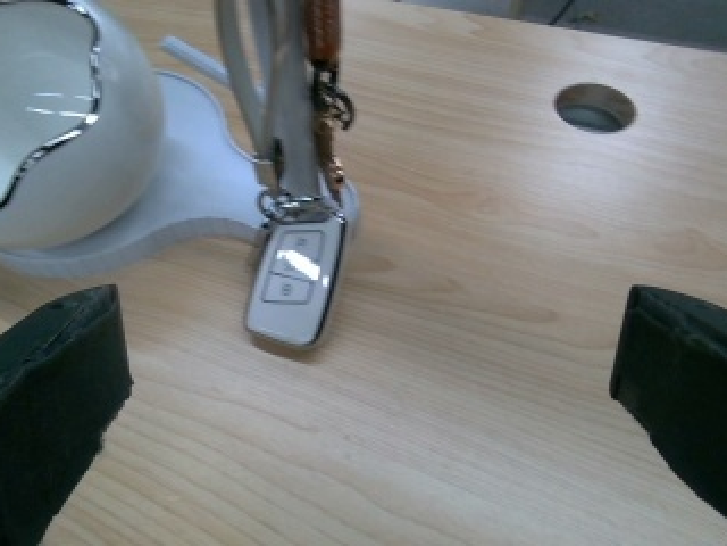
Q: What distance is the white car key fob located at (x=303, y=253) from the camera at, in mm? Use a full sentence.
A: From where the picture was taken, the white car key fob located at (x=303, y=253) is about 230 mm away.
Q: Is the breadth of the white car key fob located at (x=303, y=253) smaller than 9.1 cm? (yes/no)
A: yes
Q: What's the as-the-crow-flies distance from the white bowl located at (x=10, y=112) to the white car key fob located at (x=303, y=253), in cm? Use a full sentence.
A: The straight-line distance between the white bowl located at (x=10, y=112) and the white car key fob located at (x=303, y=253) is 19.6 cm.
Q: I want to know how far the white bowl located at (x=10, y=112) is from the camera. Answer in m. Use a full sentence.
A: From where the picture was taken, the white bowl located at (x=10, y=112) is about 0.280 m away.
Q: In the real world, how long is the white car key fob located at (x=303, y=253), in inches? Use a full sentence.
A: The object referred to as the white car key fob located at (x=303, y=253) is roughly 2.2 in long.
